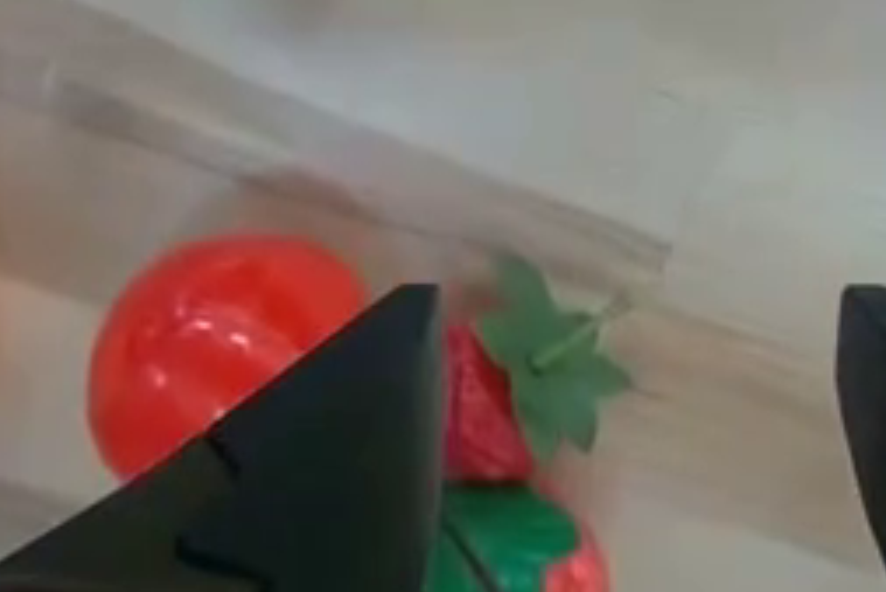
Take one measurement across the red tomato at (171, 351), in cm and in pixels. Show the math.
Real size ≈ 5.0 cm
Endpoints: (88, 415), (314, 244)
Size in the image = √((314 - 88)² + (415 - 244)²) = 283 px
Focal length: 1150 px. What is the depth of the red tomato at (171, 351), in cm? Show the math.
Depth = focal length · real size / size in the image = 1150 · 5.0 / 283 = 20.3 cm
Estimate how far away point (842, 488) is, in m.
0.254
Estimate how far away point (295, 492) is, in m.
0.065
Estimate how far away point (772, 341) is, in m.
0.244
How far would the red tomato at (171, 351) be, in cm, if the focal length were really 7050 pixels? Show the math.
Depth = focal length · real size / size in the image = 7050 · 5.0 / 283 = 124.6 cm
